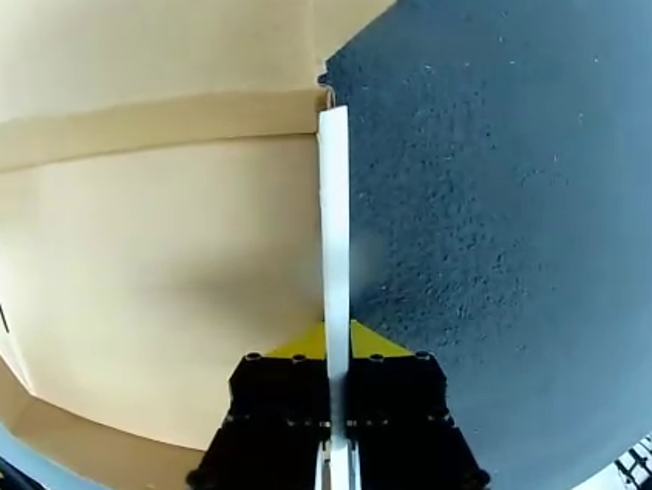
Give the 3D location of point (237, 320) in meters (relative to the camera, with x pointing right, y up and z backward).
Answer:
(-0.032, -0.027, -0.112)

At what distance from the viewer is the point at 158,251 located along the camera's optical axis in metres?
0.11

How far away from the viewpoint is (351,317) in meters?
0.11

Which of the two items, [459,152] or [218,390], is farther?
[218,390]

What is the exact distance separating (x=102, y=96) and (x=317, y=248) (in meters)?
0.10

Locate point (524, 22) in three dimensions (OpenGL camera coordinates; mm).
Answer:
(74, 81, -83)

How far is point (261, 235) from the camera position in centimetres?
10.4

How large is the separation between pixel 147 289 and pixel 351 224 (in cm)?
7.9

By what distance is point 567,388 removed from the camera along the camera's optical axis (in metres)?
0.12

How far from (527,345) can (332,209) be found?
4.27 inches

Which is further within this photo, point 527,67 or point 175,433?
point 175,433

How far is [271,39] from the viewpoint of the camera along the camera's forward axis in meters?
0.09

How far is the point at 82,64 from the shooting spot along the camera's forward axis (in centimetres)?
8.8

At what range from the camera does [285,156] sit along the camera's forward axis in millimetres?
98

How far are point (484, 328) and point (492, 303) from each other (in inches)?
0.42

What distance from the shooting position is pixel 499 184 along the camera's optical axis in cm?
9.9

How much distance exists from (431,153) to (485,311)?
62 mm

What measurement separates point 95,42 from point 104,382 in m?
0.15

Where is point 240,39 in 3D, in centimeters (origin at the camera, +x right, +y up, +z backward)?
(-2.9, 6.6, -8.8)

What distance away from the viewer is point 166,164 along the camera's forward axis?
3.87 inches
